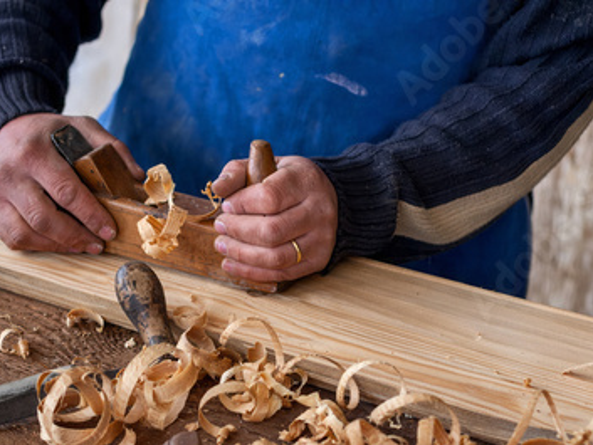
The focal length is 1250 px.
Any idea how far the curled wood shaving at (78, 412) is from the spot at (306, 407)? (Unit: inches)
Just about 6.3 in.
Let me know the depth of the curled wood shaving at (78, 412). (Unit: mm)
It's 847 mm away.
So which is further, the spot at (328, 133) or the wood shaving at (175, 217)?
The spot at (328, 133) is further away.
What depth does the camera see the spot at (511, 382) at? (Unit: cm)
Approximately 88.8 cm.
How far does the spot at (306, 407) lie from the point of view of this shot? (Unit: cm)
That's 87.9 cm.
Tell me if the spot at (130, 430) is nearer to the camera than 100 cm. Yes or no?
yes
